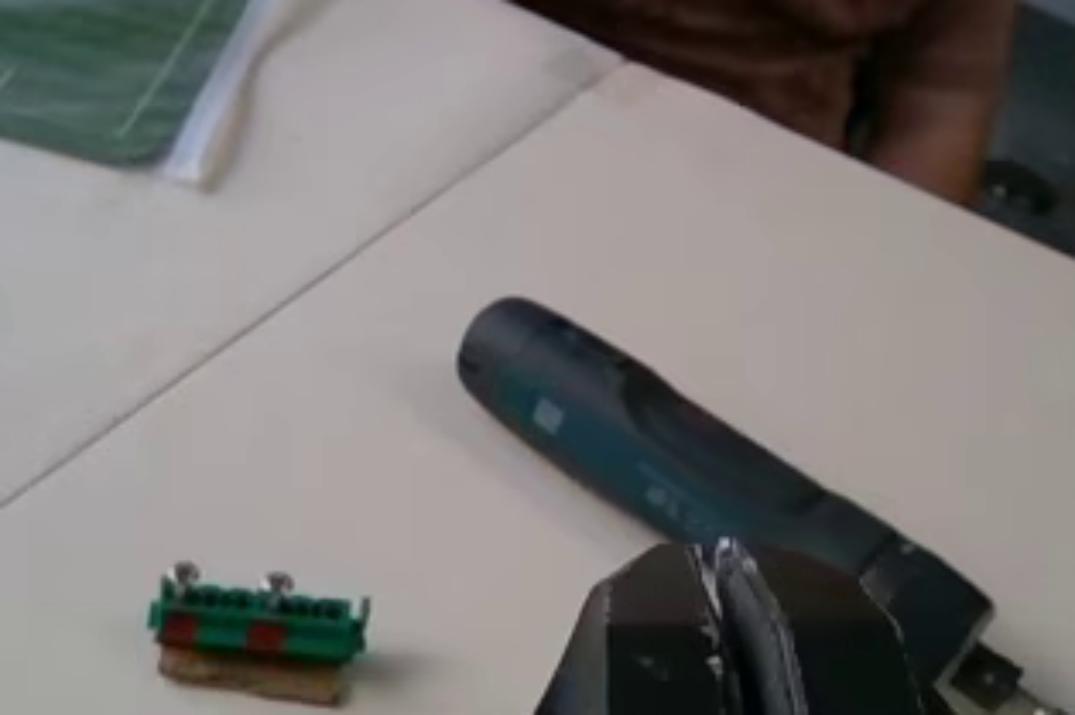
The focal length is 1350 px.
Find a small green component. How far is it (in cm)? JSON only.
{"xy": [200, 617], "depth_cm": 29.8}
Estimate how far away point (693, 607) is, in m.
0.08
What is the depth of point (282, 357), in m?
0.38
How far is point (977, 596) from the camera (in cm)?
35.5
